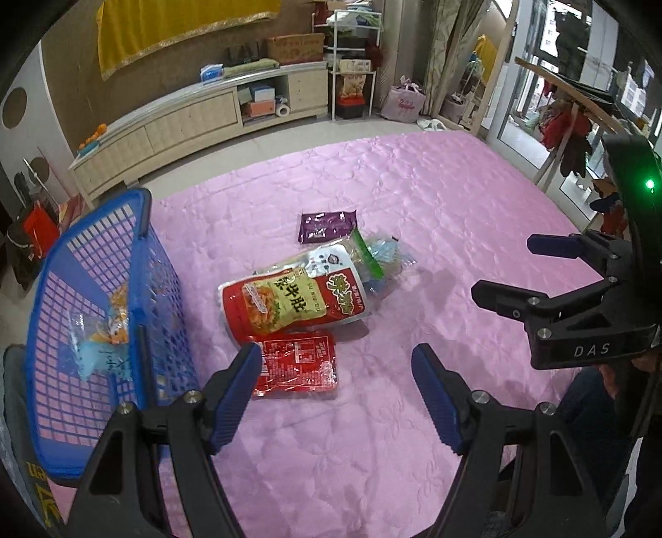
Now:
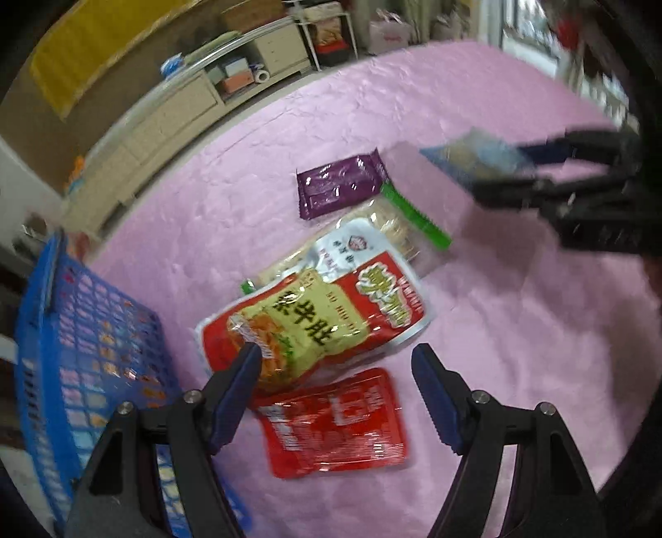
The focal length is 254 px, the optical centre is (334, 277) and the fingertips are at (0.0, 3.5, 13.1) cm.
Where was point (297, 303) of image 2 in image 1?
[289, 284]
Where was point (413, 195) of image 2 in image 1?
[369, 242]
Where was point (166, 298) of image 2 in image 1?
[189, 268]
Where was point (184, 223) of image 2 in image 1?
[213, 221]
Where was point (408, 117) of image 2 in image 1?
[384, 192]
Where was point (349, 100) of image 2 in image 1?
[348, 169]
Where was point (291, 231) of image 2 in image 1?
[290, 248]
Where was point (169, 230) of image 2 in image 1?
[199, 223]
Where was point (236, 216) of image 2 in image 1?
[255, 228]
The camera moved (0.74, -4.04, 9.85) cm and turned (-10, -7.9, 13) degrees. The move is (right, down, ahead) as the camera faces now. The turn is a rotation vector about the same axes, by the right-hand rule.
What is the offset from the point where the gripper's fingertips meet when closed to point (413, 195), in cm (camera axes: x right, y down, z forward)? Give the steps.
Match in image 1: (369, 242)
Lens distortion: too large to triangulate
Estimated depth ≈ 16.5 cm
Right of the camera ≈ 5.5 cm
Down from the camera ≈ -5.7 cm
From the fingertips = (right, down, depth) - fingertips = (5.5, -5.7, 16.5) - (0.0, 3.5, 13.1) = (5.5, -9.2, 3.4) cm
Would closing now pinch that exact spot? no
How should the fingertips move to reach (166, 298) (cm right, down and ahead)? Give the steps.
Match in image 1: (189, 268)
Lens distortion: too large to triangulate
Estimated depth ≈ 18.4 cm
Right of the camera ≈ -14.5 cm
Down from the camera ≈ 1.8 cm
From the fingertips = (right, down, depth) - fingertips = (-14.5, 1.8, 18.4) - (0.0, 3.5, 13.1) = (-14.5, -1.7, 5.3) cm
Would closing now pinch that exact spot? no
